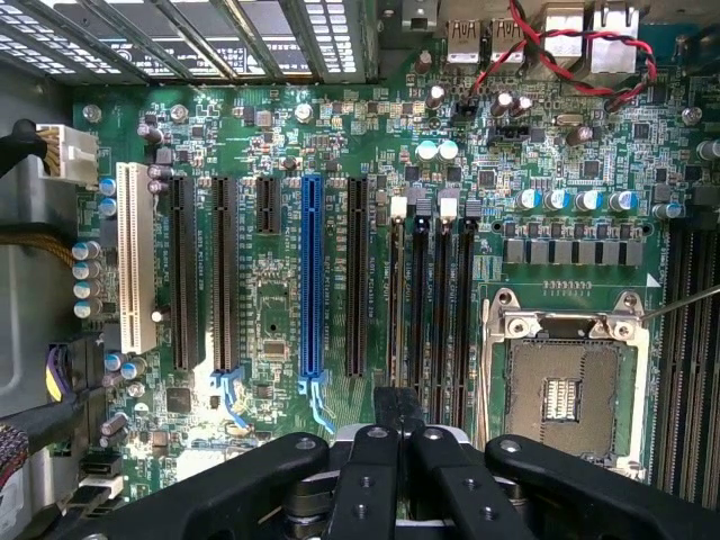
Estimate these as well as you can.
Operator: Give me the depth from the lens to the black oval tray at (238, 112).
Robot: I can't tell, because I don't see any black oval tray.
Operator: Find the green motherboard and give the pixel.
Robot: (282, 282)
